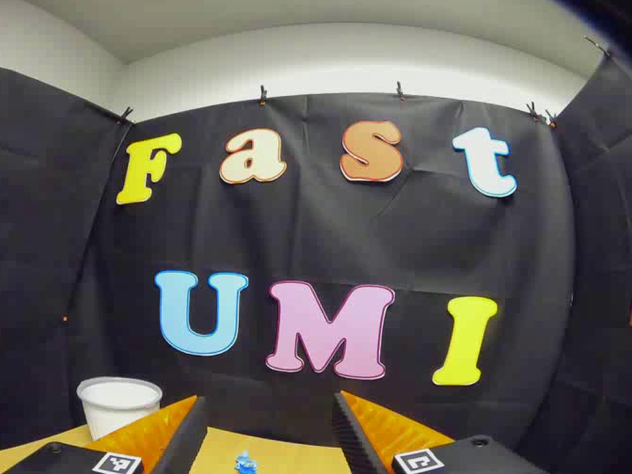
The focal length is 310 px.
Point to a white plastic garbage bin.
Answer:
[119,404]

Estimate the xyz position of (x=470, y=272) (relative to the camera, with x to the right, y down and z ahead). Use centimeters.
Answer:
(46.4, 10.2, 80.6)

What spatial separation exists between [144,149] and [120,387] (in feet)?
3.473

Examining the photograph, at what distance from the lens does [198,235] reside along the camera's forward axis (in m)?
0.960

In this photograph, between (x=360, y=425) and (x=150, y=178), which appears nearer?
(x=360, y=425)

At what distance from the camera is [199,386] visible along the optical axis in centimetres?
84.3

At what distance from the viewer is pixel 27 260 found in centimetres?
65.7

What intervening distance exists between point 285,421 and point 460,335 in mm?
621

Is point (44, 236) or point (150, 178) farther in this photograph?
point (150, 178)

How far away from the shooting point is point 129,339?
0.907 meters

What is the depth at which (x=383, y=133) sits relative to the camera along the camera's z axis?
3.171ft

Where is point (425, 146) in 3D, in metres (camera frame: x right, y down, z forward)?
(0.376, -0.350, 0.930)

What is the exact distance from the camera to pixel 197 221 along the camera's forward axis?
0.971 meters

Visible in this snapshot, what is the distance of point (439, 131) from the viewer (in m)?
0.937

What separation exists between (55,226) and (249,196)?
0.737 m

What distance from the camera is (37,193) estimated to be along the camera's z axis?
0.704 m

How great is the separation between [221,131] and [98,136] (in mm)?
556
